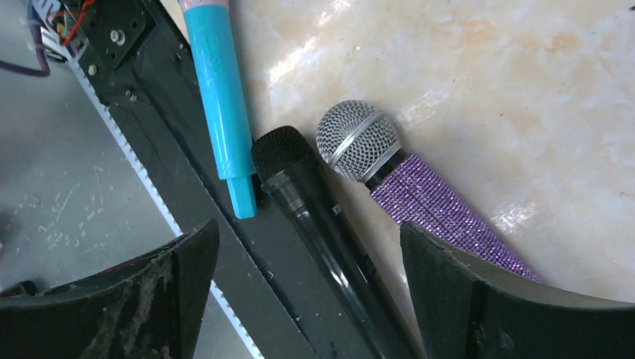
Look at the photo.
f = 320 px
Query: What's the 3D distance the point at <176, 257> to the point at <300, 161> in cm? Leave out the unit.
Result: 13.2
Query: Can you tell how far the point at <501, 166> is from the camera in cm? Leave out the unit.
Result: 21.3
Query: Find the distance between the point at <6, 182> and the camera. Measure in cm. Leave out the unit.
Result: 41.8
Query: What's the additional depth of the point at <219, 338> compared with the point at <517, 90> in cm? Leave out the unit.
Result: 12.0
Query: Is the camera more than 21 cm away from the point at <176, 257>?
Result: No
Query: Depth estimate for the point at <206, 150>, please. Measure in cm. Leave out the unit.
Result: 29.7
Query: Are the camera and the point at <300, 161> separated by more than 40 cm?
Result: No
